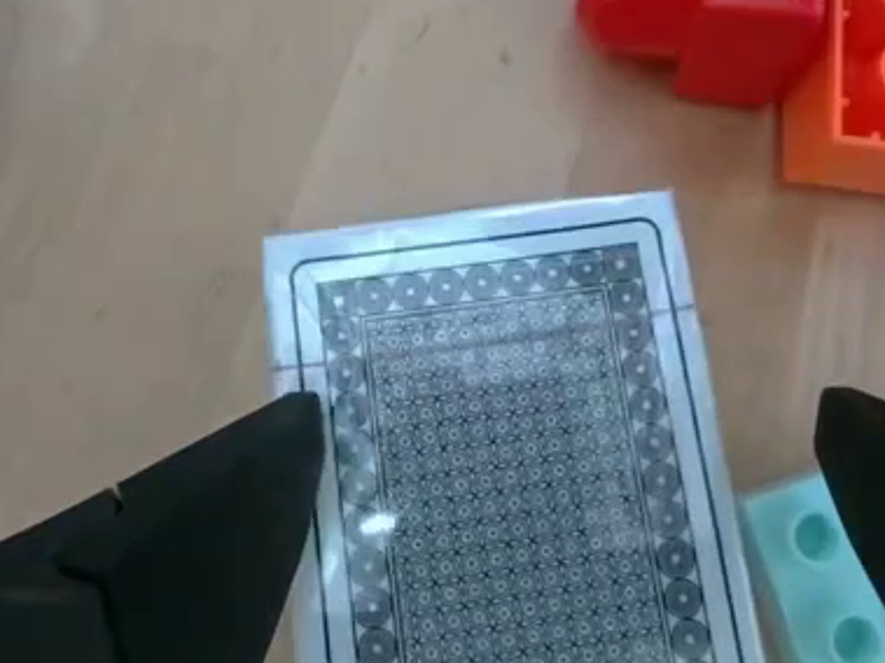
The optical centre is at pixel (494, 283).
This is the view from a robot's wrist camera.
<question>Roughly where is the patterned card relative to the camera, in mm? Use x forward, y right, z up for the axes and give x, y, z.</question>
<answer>(108, 1, -22)</answer>
